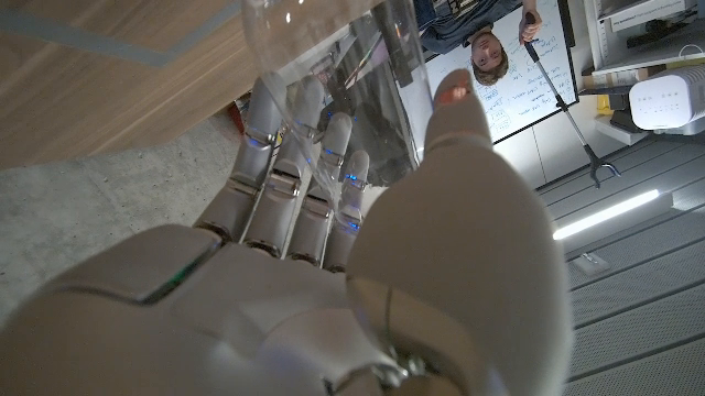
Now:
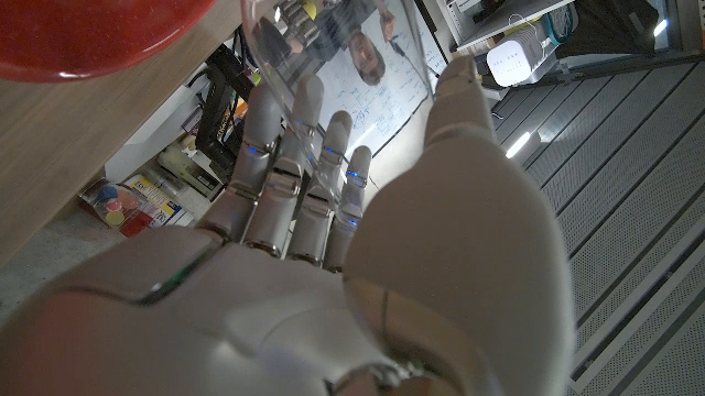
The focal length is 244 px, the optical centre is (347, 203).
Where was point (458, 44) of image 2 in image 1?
[596, 68]
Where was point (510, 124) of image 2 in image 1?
[631, 177]
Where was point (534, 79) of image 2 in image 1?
[690, 131]
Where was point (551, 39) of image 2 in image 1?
out of view
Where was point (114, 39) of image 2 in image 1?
out of view
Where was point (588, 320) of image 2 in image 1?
out of view
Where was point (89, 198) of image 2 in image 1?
[239, 104]
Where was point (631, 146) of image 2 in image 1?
out of view
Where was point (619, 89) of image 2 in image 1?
out of view
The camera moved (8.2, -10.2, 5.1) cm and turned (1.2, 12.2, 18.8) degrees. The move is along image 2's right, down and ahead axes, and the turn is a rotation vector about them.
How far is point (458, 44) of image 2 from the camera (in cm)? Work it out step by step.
Same point in image 1: (596, 68)
Lens distortion: small, but non-square pixels can throw off triangulation
Estimated depth ≈ 210.5 cm
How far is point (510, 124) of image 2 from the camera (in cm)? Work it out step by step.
Same point in image 1: (631, 177)
Lens distortion: small
With the camera's turn undone = (631, 177) rotated by (-1.2, -12.2, -18.8) degrees = (514, 120)
Parallax in x = 514 − 510 = 4 px, too small to triangulate
Estimated depth ≈ 222.9 cm
